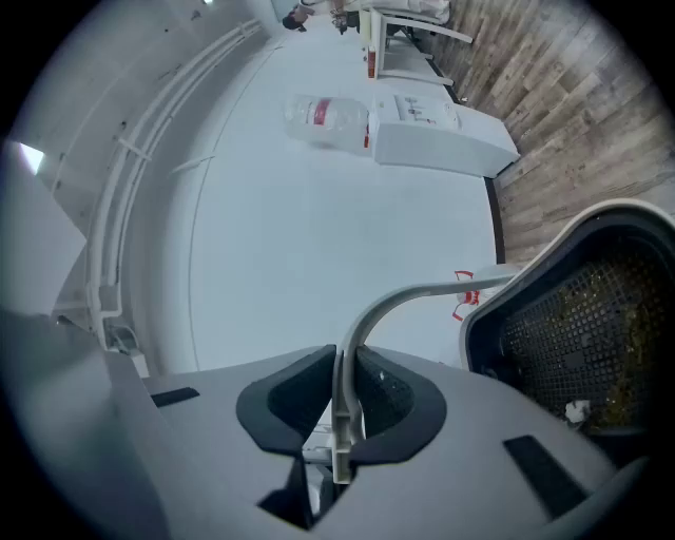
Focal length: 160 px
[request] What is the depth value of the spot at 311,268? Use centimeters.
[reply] 77.8 centimetres
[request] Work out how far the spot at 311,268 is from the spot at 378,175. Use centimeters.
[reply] 61.6 centimetres
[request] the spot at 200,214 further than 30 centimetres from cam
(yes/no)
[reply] yes
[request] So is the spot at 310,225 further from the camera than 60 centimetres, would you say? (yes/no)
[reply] yes
